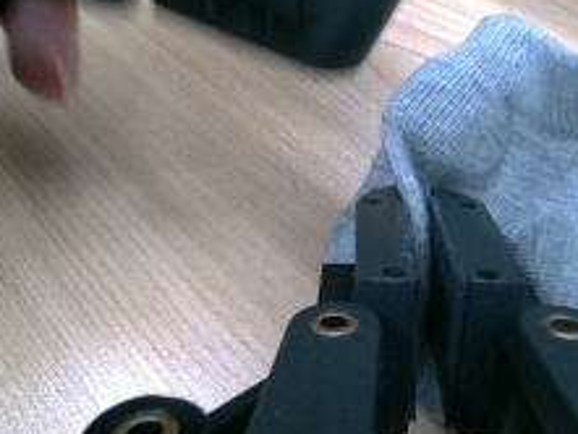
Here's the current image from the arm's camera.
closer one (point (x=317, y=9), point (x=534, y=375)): point (x=534, y=375)
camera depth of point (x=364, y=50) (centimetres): 10
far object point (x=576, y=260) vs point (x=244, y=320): point (x=244, y=320)
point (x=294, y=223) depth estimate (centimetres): 13
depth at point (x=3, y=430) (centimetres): 12
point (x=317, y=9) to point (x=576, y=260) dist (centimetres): 6
